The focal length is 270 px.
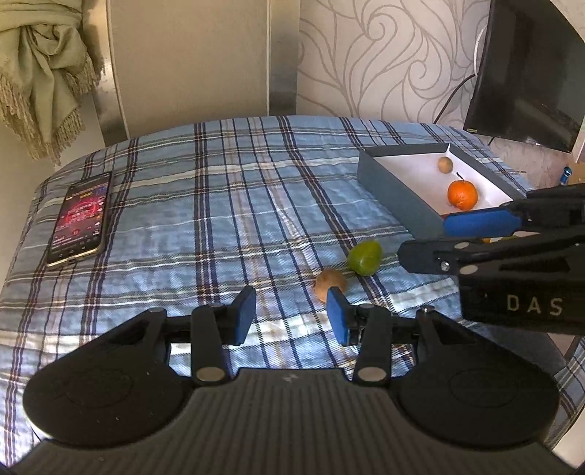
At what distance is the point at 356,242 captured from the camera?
0.242 m

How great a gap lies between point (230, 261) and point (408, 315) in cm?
14.8

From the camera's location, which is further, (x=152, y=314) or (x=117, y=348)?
(x=152, y=314)

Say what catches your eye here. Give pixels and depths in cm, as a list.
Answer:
- box (399,199): 25.3 cm
- plaid-covered tabletop (205,227): 24.9 cm

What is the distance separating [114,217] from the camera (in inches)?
10.08

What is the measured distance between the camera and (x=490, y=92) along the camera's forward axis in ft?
1.613

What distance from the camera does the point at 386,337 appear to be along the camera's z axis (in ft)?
0.250

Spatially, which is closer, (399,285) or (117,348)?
(117,348)

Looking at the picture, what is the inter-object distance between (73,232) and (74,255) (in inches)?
1.50

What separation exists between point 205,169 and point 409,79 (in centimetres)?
52.5

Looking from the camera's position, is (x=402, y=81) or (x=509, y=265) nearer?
(x=509, y=265)

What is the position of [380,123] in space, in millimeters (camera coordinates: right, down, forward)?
(157, -188, 440)

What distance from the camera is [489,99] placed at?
0.506 metres

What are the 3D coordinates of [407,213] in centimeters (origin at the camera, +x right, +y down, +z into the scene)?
(11.1, -1.6, 24.7)

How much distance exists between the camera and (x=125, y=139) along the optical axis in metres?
0.440

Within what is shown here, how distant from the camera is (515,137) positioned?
614 mm

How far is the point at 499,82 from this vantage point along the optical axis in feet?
1.546

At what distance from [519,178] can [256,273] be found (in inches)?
19.81
